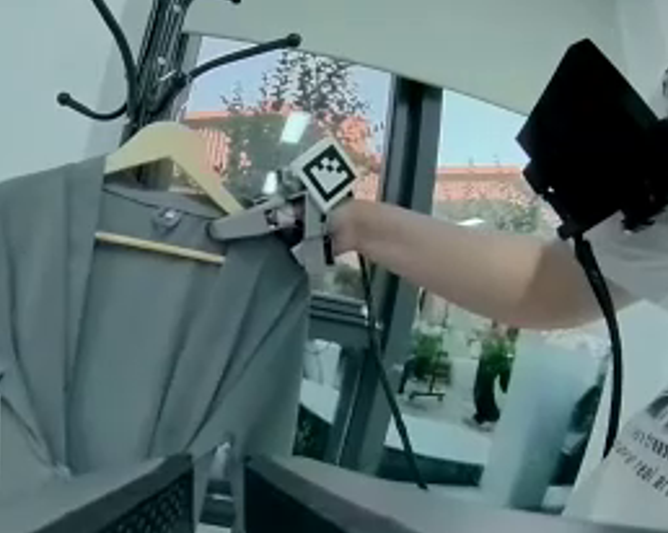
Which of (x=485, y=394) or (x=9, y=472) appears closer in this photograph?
(x=9, y=472)

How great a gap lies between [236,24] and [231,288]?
30.30 inches

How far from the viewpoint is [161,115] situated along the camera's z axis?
0.478 metres

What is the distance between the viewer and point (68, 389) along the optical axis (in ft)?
1.249

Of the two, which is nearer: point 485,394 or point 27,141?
point 27,141

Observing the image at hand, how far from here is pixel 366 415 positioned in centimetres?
101.7

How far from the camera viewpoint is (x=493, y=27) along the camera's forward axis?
1072 mm

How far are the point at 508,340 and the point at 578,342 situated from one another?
0.335 metres

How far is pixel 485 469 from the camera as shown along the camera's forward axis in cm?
137.9

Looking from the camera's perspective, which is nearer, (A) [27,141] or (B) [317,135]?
(A) [27,141]

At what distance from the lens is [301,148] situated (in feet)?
3.404

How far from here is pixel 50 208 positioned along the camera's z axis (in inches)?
14.42

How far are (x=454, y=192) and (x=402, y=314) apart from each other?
386 mm

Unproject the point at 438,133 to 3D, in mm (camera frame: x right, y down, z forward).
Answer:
(291, -356, 1061)

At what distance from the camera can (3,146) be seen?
59.8cm

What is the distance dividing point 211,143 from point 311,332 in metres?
0.566

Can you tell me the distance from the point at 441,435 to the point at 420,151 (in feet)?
3.058

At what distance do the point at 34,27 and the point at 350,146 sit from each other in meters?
0.841

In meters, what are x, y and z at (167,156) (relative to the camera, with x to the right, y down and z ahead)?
(-0.202, -0.140, 0.444)

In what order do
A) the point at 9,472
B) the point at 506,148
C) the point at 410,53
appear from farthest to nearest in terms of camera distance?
the point at 506,148
the point at 410,53
the point at 9,472

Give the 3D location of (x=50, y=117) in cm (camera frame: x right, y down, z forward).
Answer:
(-55.6, -31.6, 62.6)

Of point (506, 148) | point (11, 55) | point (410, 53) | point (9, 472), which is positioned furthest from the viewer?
point (506, 148)

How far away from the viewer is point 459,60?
1.035m
